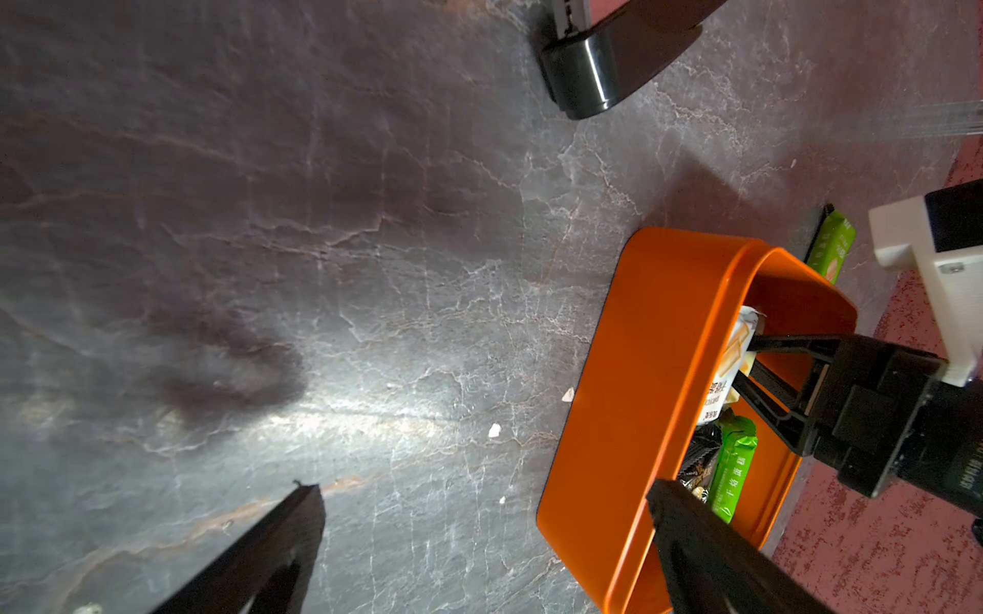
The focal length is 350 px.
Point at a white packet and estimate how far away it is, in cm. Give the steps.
Pixel: (742, 335)
Edge pixels: (706, 422), (752, 308)
Apparent size = √((752 − 706)² + (422 − 308)²) = 123 px
Actual size ≈ 7.1 cm
Distance = focal length × actual size ÷ apparent size = 350 × 7.1 ÷ 123 = 20.2 cm
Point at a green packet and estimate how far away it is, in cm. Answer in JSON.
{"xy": [739, 427], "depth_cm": 24.7}
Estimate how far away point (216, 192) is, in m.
0.094
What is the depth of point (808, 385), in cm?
19.4
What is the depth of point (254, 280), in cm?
10.4
